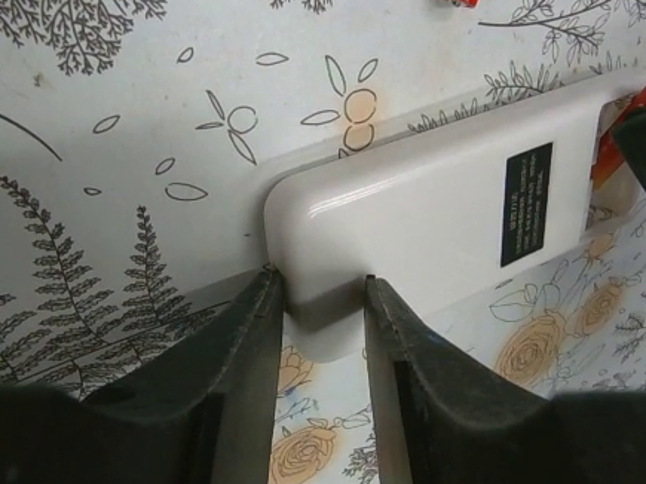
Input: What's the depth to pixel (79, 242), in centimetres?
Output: About 12.6 centimetres.
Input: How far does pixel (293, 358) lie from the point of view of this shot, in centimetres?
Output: About 17.4 centimetres.
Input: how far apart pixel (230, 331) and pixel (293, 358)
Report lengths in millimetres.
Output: About 75 millimetres.
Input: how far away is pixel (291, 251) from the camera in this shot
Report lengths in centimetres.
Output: About 13.6 centimetres.
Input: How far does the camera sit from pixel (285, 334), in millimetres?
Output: About 165 millimetres.
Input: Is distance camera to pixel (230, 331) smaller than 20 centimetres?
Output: Yes.
